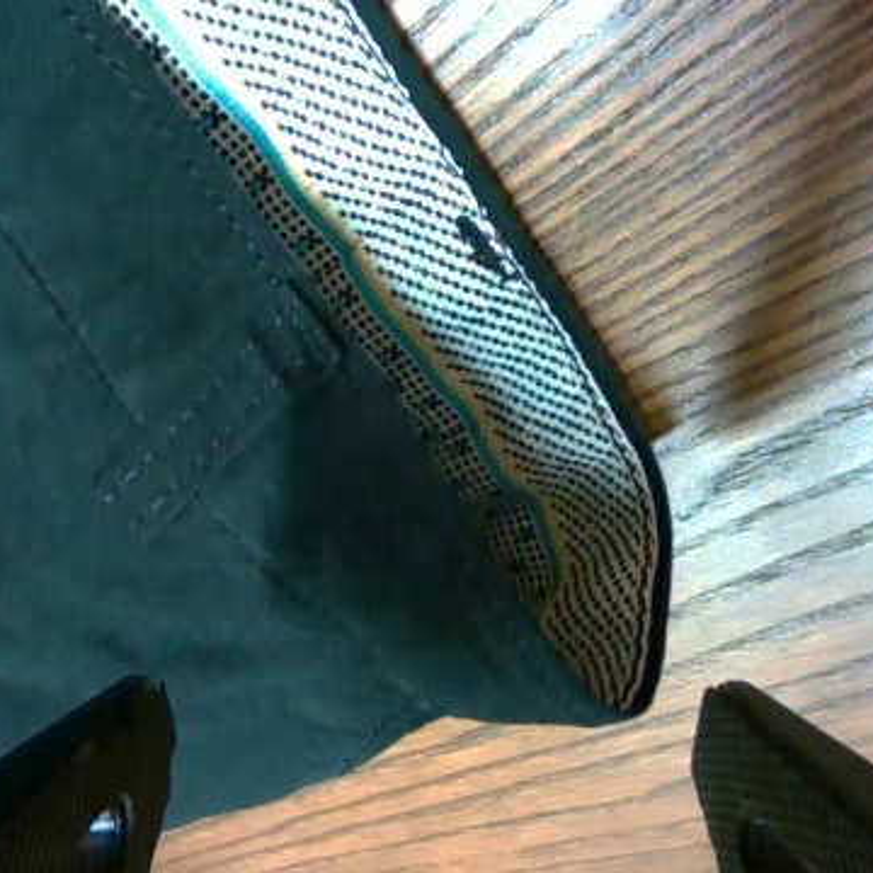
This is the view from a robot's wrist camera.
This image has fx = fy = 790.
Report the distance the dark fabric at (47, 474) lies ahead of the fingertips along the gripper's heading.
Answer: Counting only the direction the gripper points, the dark fabric at (47, 474) is ahead of the jaw tips by 5.9 cm.
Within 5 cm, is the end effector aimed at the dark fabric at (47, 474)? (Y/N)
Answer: N
